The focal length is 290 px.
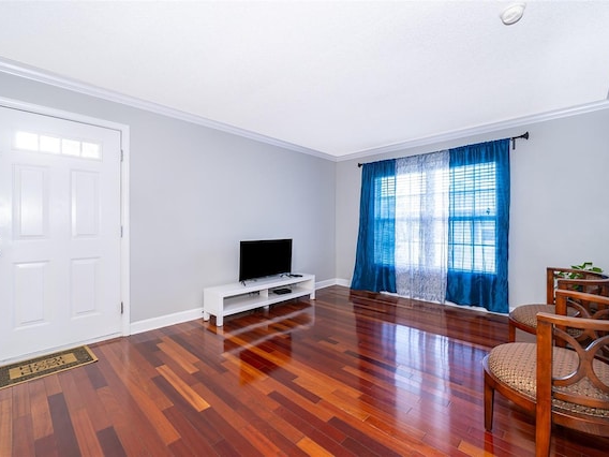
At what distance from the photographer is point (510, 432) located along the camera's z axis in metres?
1.63

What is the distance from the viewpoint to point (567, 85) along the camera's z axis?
8.74 ft

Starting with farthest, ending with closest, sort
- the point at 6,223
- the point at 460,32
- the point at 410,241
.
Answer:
the point at 410,241 → the point at 6,223 → the point at 460,32

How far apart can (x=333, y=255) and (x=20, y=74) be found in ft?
15.4

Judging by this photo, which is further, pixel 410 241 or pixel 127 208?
pixel 410 241

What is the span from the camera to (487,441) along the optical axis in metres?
1.57

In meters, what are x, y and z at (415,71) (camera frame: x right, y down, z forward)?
(0.93, -1.32, 2.42)

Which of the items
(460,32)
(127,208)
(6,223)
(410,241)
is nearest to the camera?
(460,32)

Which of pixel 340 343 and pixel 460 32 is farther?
pixel 340 343

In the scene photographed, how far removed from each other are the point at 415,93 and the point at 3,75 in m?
3.61

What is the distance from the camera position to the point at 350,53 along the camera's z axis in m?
2.18

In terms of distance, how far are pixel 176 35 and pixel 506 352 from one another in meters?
2.92

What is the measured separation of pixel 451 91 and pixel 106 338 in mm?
4214

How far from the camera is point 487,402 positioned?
164 centimetres

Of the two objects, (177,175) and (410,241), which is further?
(410,241)

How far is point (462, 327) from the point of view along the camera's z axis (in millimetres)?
3312

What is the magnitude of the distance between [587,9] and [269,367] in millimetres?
3243

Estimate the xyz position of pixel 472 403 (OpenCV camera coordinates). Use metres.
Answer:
(1.11, 1.16, 1.90)

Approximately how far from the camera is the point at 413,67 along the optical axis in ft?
7.73

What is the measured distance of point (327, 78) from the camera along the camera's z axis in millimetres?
2570

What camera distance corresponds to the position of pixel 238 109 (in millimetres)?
3317

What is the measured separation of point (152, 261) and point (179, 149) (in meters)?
1.33

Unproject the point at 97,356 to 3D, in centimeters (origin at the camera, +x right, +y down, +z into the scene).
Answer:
(-184, 114, 262)
